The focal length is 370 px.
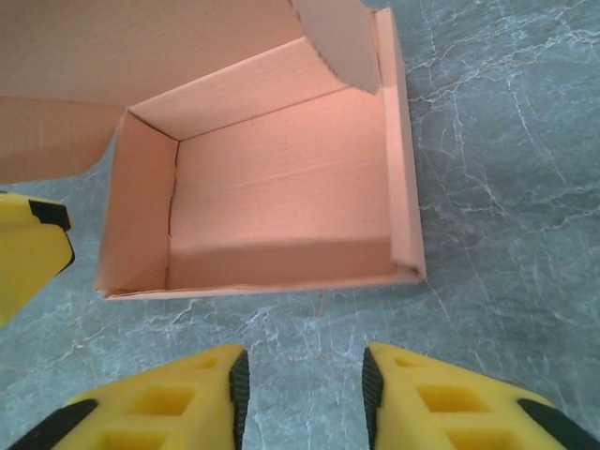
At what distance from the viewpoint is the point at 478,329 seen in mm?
136

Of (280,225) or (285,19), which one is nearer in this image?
(285,19)

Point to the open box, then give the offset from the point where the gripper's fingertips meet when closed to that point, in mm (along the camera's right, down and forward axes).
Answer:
(272,197), offset (-16, -48, 93)

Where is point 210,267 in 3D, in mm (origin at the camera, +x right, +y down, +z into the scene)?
(-51, 25, 200)

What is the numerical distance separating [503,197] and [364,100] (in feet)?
0.254

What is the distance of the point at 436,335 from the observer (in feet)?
0.466

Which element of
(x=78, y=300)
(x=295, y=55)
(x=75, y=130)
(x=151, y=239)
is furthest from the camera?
(x=78, y=300)

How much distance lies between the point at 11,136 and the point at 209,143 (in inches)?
3.43

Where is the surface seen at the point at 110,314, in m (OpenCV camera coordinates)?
(-0.124, 0.059, 0.233)

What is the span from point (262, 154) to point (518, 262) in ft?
0.414

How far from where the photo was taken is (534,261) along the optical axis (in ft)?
0.435

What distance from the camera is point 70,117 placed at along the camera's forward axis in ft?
0.567

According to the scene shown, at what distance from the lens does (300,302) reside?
17.3 centimetres

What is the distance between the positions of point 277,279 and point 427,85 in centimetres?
11.5

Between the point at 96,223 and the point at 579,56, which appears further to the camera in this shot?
the point at 96,223

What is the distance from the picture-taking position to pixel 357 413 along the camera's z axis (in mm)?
149

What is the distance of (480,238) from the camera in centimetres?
14.3

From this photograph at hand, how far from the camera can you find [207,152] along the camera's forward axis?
0.203 m
